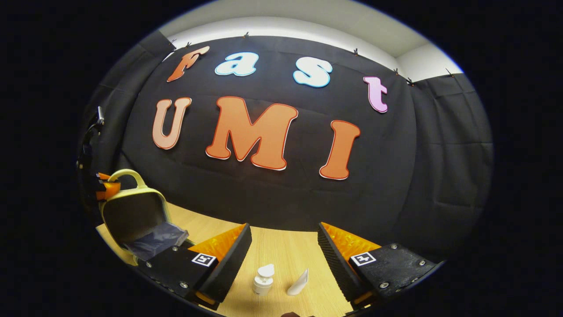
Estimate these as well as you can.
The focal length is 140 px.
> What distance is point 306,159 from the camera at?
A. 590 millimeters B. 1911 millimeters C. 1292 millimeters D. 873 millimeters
A.
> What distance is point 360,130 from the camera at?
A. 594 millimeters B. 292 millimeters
A.
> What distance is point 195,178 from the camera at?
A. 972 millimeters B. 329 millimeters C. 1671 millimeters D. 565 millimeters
D.
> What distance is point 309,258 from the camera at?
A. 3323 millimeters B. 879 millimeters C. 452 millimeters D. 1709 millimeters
C.
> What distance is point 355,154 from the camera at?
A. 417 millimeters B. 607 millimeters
B.
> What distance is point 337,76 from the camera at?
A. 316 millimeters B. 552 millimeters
B.
